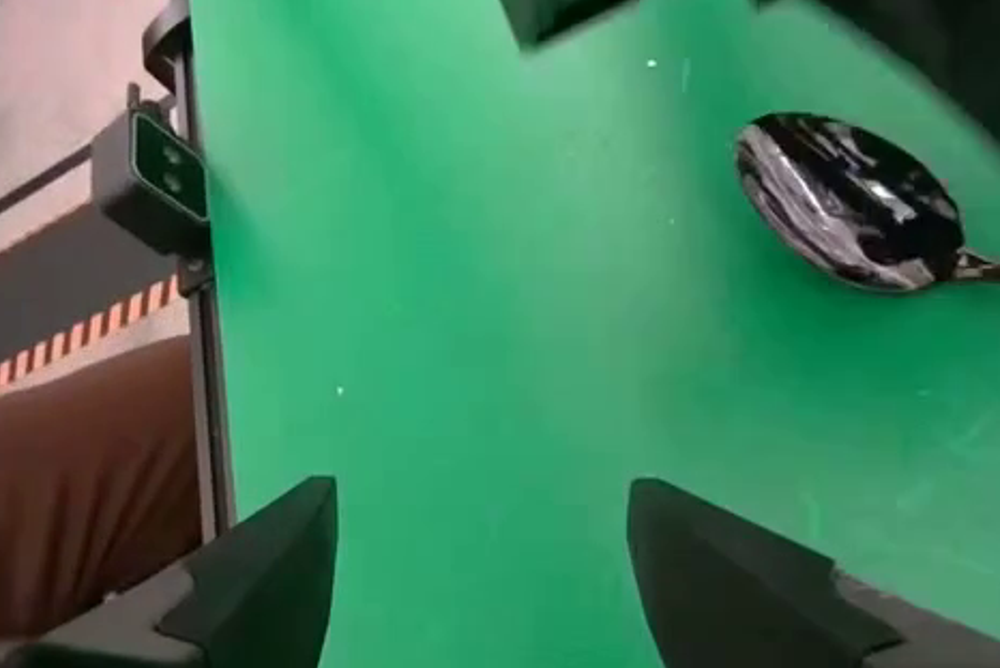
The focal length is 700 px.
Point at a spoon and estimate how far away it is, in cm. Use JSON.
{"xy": [846, 205], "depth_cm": 18.0}
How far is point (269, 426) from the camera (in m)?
0.26
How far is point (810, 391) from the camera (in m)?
0.19
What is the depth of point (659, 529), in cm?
9.4
